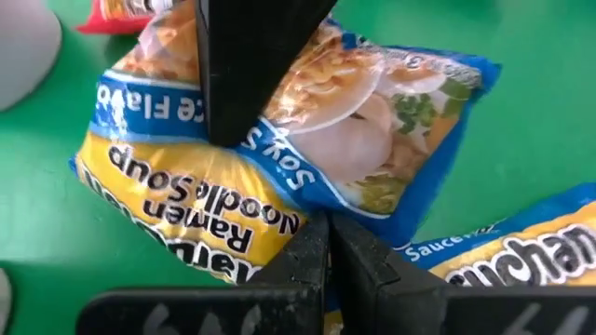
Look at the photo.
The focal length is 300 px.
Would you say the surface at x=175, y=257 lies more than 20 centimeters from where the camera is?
no
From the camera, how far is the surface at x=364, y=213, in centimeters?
approx. 9.6 centimeters
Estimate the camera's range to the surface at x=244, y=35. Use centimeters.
approx. 7.5 centimeters
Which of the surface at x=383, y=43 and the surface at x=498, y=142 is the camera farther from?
the surface at x=383, y=43
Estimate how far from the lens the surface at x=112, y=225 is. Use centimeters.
approx. 14.0 centimeters
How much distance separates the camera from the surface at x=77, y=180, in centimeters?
approx. 15.1 centimeters
